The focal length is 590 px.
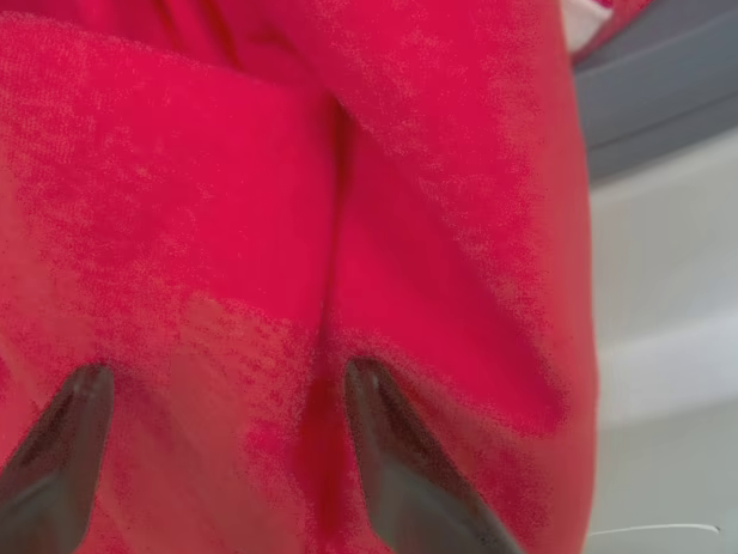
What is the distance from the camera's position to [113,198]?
85 mm

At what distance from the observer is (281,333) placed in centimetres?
9.5

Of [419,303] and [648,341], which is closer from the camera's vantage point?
[419,303]

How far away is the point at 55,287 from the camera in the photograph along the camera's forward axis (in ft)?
0.286

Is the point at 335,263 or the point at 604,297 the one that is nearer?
the point at 335,263

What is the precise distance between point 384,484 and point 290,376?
0.025 meters

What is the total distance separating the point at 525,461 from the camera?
106 millimetres

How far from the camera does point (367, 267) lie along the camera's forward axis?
103mm

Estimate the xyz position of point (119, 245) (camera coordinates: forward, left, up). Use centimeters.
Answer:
(8.7, 3.9, 0.5)

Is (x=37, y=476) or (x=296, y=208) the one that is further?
(x=296, y=208)

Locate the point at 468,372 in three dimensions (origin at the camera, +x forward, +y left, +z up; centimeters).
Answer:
(10.4, -1.6, -1.7)

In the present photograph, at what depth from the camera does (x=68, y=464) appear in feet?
0.232

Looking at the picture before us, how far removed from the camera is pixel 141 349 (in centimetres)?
9.2

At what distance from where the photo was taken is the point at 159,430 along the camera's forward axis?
0.322ft

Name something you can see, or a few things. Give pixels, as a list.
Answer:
- hanging cloth (200, 157)

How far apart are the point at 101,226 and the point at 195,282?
17 mm

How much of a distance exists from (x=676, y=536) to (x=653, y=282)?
232 mm

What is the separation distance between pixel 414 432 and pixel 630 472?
0.174m
